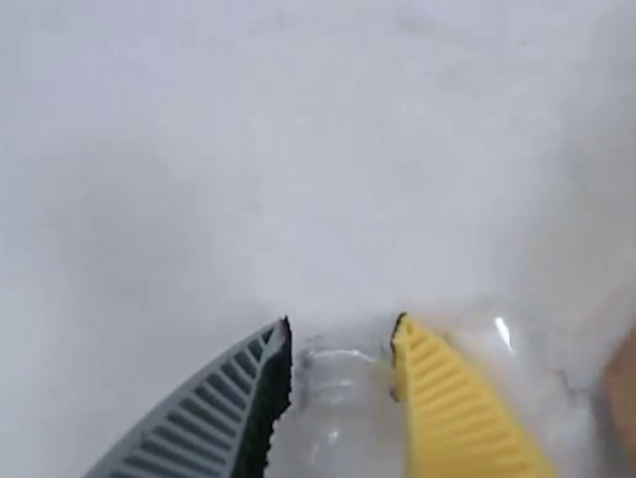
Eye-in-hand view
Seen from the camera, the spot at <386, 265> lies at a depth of 132 mm.
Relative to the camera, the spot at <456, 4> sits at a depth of 118 mm.
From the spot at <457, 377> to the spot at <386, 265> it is 35 mm.
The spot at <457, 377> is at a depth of 107 mm.
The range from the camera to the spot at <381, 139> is 128 mm.
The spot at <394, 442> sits 137 mm from the camera.
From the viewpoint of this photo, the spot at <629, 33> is 107 mm away.
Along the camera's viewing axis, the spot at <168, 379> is 161 mm out.
